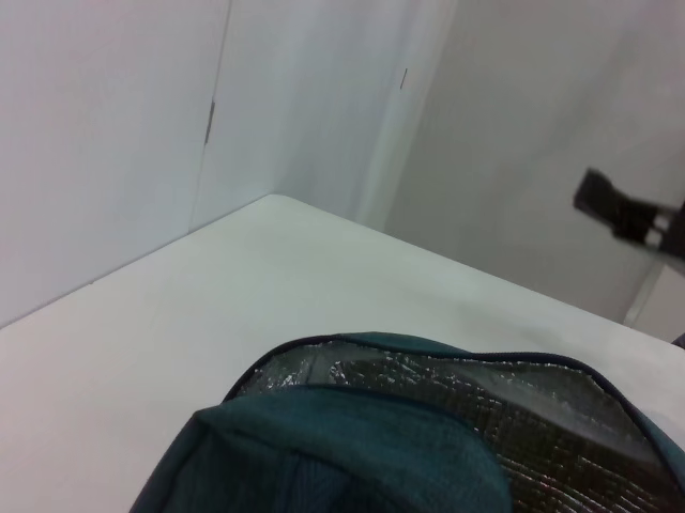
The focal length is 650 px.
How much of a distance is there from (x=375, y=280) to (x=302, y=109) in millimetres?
244

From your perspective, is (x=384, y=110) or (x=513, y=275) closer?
(x=384, y=110)

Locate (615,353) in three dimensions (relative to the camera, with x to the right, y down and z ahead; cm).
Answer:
(31.8, 10.7, 74.6)

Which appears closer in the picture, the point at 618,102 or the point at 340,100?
the point at 340,100

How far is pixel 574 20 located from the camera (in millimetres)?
1351

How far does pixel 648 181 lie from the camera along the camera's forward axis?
1.42m

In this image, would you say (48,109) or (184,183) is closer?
(48,109)

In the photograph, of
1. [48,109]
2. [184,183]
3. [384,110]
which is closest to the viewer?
[48,109]

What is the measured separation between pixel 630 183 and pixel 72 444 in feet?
4.38

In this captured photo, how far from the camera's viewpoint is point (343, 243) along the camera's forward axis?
0.81 meters

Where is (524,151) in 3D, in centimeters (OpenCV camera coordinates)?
(42.6, -24.4, 147.2)

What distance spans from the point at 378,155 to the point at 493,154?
346 millimetres

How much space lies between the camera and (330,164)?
103.0cm

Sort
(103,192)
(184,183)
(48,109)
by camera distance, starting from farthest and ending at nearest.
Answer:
(184,183) > (103,192) > (48,109)

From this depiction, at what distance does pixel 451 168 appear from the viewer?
1.54 meters

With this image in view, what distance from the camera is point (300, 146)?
2.862 ft

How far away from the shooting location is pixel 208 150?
637 mm

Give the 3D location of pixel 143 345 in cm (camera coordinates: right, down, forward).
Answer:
(-14.9, 6.8, 51.2)

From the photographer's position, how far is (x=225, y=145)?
2.180ft

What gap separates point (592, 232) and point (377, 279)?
931 millimetres

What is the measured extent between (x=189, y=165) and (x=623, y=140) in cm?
110.1

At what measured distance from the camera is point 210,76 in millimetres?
576

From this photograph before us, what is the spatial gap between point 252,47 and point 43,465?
16.21 inches
